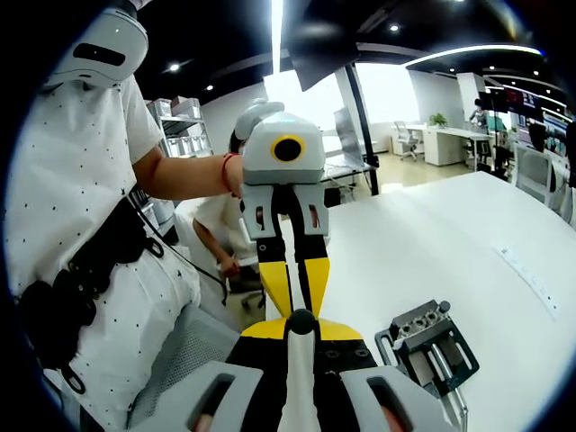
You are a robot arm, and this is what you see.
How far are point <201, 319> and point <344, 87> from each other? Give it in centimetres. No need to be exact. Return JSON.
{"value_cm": 486}
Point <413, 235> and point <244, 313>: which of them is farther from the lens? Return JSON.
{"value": "point <244, 313>"}
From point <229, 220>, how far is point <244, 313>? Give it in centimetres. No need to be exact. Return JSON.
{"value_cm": 70}
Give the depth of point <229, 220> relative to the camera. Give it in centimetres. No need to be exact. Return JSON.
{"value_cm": 86}
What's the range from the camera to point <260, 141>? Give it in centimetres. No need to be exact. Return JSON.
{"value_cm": 14}
